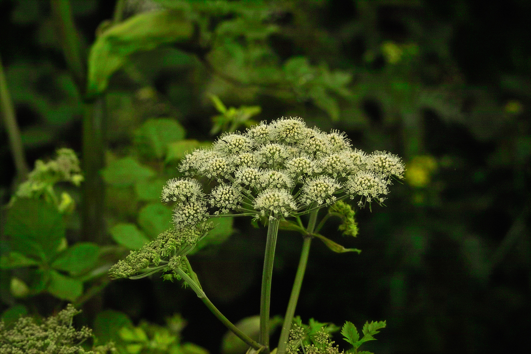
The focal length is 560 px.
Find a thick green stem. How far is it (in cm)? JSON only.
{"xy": [93, 172], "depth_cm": 43.1}
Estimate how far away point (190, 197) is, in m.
0.266
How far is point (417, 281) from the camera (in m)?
0.590
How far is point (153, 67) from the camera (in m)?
0.547
